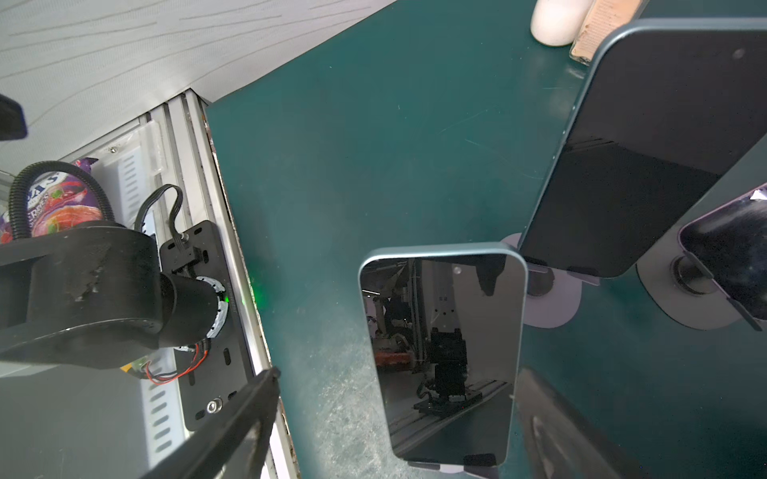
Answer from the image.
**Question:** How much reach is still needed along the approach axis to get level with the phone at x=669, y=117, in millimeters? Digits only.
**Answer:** 58

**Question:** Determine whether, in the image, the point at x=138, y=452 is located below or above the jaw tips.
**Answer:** Below.

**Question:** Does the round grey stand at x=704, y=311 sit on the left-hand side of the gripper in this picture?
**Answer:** No.

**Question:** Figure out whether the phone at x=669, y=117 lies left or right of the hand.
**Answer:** right

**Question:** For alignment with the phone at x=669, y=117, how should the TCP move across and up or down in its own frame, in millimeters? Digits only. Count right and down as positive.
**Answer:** [115, -77]

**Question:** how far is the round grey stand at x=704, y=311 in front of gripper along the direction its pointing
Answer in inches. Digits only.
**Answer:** 4.4

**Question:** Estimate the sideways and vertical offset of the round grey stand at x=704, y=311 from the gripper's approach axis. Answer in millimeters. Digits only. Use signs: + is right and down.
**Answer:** [263, 73]

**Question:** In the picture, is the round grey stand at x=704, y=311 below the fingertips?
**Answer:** No.

